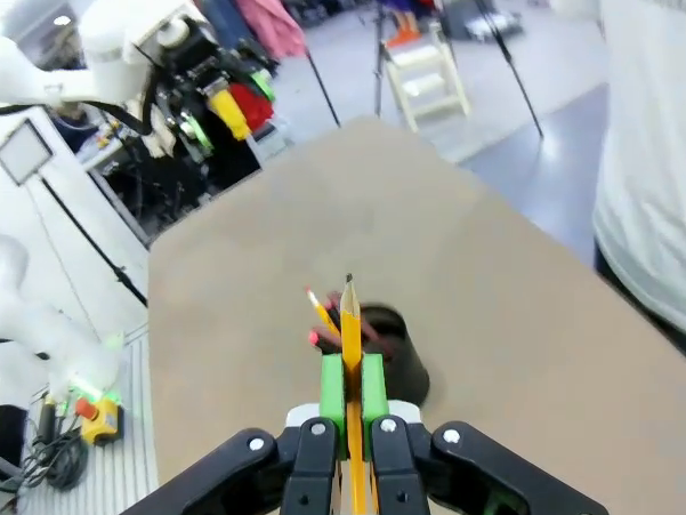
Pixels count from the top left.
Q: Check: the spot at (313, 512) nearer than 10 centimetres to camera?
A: Yep
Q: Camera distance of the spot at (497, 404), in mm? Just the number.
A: 379
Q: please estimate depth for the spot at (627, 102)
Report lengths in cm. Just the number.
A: 41.1
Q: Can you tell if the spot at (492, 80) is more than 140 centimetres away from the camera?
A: Yep
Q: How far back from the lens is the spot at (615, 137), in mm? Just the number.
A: 470
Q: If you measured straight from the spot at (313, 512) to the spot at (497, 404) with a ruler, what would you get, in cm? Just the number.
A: 35.4
